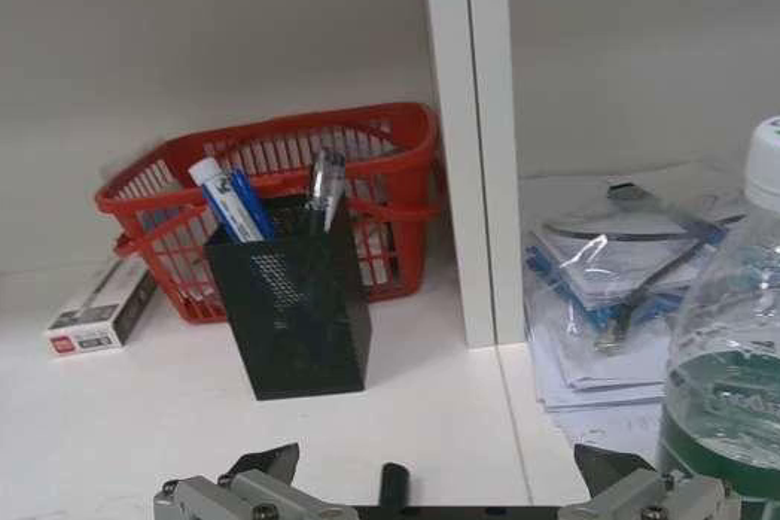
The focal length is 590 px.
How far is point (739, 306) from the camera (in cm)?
17.0
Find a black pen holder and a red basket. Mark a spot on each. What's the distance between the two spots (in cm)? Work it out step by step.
Black pen holder: pixel (292, 288), depth ≈ 33.0 cm
Red basket: pixel (389, 139), depth ≈ 53.2 cm
Gap in the image plane ≈ 15.5 cm
Depth gap = 53.2 - 33.0 = 20.2 cm
Distance = √(gap in the image plane² + depth gap²) = √(15.5² + 20.2²) = 25.5 cm
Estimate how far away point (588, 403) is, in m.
0.322
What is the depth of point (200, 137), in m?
0.530
